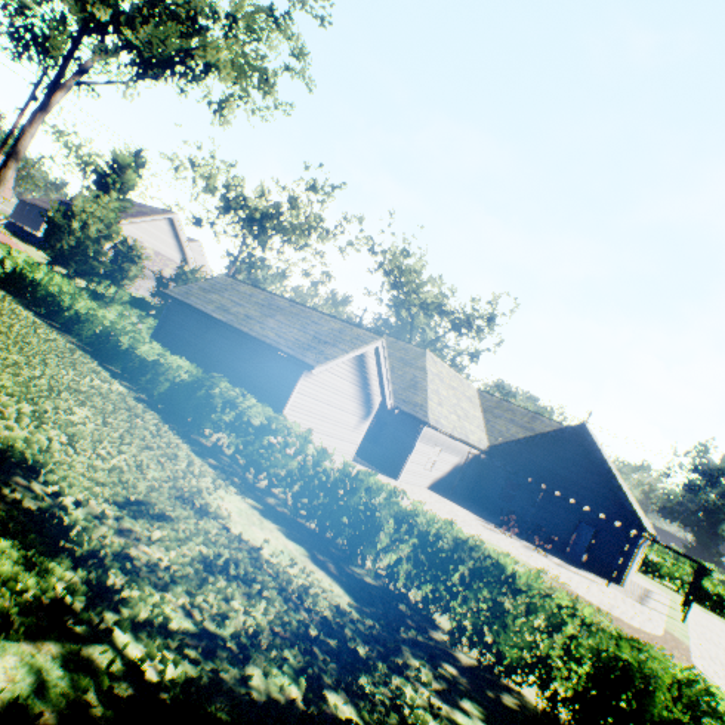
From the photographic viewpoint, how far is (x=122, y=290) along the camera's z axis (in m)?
46.2

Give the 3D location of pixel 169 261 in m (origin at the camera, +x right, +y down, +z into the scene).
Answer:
(-22.24, -11.72, 54.81)

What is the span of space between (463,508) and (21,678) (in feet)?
85.4

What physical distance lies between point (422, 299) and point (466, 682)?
155ft

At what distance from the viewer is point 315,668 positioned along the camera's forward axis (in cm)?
546

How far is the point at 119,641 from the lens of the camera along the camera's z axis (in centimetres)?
390

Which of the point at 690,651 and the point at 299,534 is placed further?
the point at 690,651

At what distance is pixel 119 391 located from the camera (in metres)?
14.1

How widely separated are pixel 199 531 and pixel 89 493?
1.59 metres

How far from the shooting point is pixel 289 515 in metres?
11.2

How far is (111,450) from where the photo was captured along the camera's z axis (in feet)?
28.3

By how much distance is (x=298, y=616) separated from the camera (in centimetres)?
646

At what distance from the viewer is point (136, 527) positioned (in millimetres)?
6209

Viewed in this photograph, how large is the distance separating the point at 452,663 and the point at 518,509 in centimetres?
2452

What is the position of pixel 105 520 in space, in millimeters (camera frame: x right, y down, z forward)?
(-3177, 1950, 5929)

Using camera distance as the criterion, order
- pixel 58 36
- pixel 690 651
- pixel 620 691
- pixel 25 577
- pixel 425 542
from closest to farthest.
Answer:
pixel 25 577
pixel 620 691
pixel 425 542
pixel 690 651
pixel 58 36

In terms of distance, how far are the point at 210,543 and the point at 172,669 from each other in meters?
2.79

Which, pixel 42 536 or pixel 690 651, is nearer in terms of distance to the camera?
pixel 42 536

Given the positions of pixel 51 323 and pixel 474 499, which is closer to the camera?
pixel 51 323

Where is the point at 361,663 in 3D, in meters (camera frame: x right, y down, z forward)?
(-0.01, 4.07, 6.45)

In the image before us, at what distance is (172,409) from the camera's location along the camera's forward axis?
15968mm

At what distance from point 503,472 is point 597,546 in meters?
6.81

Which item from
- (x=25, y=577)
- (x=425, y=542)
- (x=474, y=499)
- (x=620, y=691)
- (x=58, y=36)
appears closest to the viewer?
(x=25, y=577)
